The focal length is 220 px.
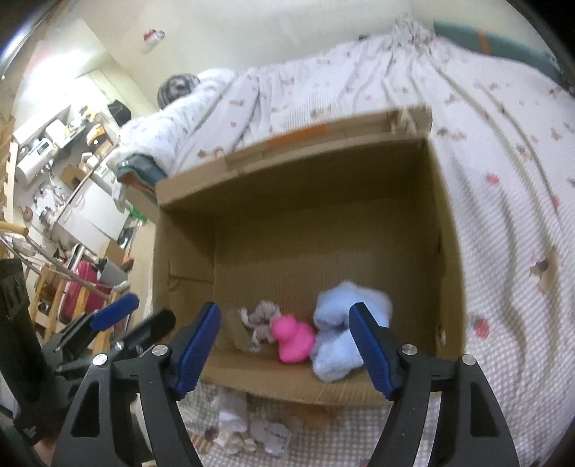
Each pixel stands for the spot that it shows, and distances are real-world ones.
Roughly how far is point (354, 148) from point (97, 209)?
2.814 meters

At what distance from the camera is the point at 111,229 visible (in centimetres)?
200.9

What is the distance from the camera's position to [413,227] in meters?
0.207

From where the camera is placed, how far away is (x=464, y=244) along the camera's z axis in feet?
0.645

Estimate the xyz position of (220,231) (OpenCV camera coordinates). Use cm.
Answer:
(-9.6, -2.6, 31.4)

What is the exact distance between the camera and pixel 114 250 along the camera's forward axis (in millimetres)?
1728

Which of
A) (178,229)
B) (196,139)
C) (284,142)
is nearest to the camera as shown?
(178,229)

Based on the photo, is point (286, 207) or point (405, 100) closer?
point (286, 207)

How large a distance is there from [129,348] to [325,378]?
0.146 m

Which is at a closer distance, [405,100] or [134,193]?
[405,100]

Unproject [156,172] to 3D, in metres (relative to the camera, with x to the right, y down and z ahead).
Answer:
(-0.359, -0.211, 0.511)

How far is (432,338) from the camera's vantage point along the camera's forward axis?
16.3 cm

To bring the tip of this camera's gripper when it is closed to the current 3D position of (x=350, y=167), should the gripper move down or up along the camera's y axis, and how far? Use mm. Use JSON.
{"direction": "up", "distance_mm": 105}

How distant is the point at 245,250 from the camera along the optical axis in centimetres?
29.0

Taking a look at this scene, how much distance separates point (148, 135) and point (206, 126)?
203 mm

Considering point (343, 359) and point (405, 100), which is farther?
point (405, 100)

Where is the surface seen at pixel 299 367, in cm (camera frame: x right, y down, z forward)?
(1.4, 11.7, 19.5)

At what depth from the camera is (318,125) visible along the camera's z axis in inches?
11.76

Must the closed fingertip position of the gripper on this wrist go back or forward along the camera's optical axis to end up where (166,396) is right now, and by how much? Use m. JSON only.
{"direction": "back", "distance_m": 0.080}

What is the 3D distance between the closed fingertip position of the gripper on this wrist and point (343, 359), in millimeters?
70

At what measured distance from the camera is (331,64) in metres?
0.730

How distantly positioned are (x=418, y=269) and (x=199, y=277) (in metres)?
0.266

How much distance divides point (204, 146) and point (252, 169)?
49.4 cm

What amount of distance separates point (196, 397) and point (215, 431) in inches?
2.21

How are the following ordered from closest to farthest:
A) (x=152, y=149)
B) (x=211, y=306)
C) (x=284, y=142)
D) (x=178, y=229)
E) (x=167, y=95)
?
(x=211, y=306), (x=178, y=229), (x=284, y=142), (x=152, y=149), (x=167, y=95)

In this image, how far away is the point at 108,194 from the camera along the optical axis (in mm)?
1997

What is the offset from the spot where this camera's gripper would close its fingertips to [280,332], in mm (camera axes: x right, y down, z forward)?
(-6, 46, 80)
